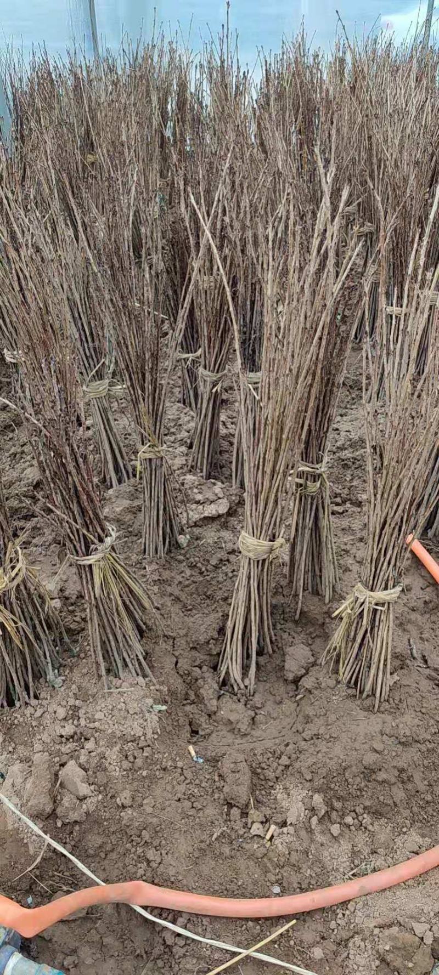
What's the range from the camera to the straw rope tie at [367, 601]?
Answer: It's roughly 1.54 meters from the lens.
Checking: how far is the point at [329, 709] from my camera right now?
Answer: 1.64 meters from the camera.
So how far is the point at [253, 568] from the straw rope tie at [367, 601]?
Answer: It comes to 0.24 meters.
How far is the point at [47, 717] from me, looking through this camera?
Answer: It's about 1.63 meters away.
Estimate the camera's range to the point at [253, 568].
Answer: Close to 1.63 meters.
